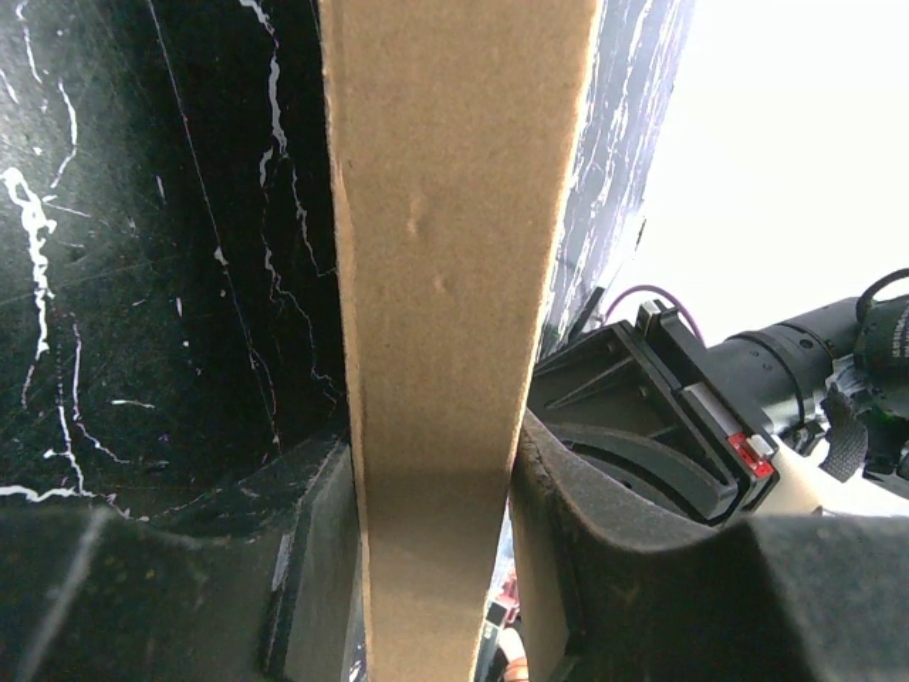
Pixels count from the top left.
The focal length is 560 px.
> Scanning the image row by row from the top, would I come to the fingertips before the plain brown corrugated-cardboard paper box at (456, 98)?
No.
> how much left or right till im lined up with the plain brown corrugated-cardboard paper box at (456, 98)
Roughly 0.3 centimetres right for the plain brown corrugated-cardboard paper box.
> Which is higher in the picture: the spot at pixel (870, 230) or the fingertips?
In the picture, the spot at pixel (870, 230) appears higher than the fingertips.
